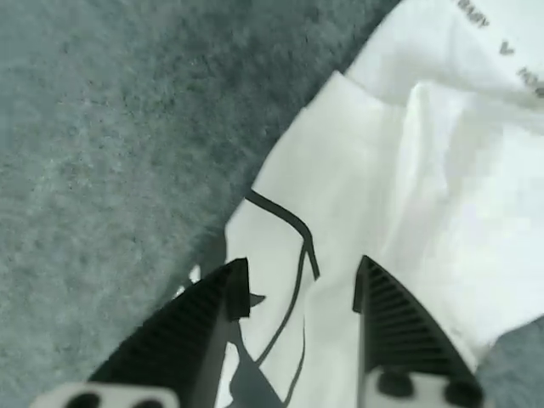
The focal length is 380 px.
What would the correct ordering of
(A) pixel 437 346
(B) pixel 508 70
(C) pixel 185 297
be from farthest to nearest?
(B) pixel 508 70 > (C) pixel 185 297 > (A) pixel 437 346

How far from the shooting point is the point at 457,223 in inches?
5.79

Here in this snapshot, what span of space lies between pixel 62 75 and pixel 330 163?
0.13 metres

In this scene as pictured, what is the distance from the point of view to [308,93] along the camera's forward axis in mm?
164

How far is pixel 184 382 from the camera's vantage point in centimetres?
8.0

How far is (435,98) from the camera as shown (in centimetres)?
14.2

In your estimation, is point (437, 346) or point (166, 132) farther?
point (166, 132)

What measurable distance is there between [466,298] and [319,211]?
6.7cm

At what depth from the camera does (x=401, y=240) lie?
0.499ft

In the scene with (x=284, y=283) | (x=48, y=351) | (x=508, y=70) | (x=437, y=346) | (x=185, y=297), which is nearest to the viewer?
(x=437, y=346)

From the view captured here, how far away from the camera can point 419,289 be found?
155 mm

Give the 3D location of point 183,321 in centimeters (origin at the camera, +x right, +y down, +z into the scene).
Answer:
(-2.2, 3.0, 9.9)

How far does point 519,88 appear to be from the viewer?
13.6 centimetres

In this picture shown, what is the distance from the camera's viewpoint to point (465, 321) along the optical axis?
156mm

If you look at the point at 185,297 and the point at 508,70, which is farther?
the point at 508,70

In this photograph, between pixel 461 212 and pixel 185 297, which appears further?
pixel 461 212

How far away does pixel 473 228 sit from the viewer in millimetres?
146

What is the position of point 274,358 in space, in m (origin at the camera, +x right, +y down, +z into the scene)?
(0.002, 0.068, 0.169)

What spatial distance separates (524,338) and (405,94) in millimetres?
117

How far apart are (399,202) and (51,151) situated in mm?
160

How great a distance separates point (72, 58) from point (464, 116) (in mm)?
168

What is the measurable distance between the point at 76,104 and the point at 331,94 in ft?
0.38

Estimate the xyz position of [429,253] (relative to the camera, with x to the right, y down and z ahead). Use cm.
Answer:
(6.3, 1.9, 15.1)
